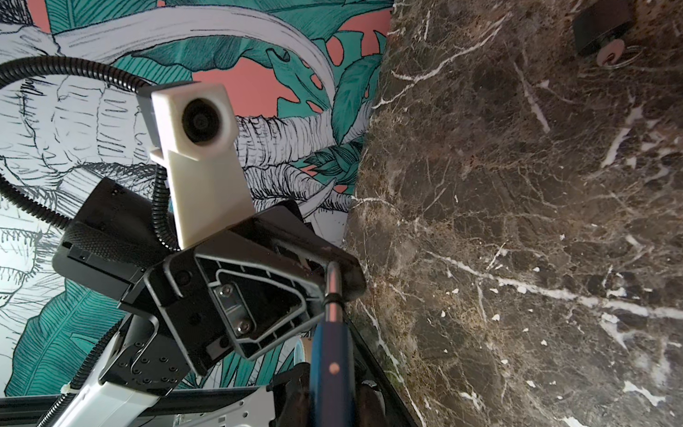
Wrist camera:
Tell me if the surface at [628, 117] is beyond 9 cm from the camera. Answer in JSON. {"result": true}
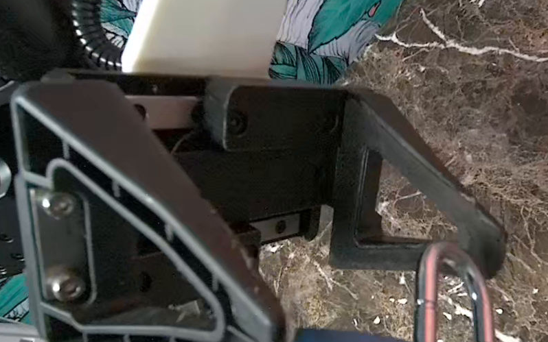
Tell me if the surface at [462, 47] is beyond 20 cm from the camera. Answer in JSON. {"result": true}
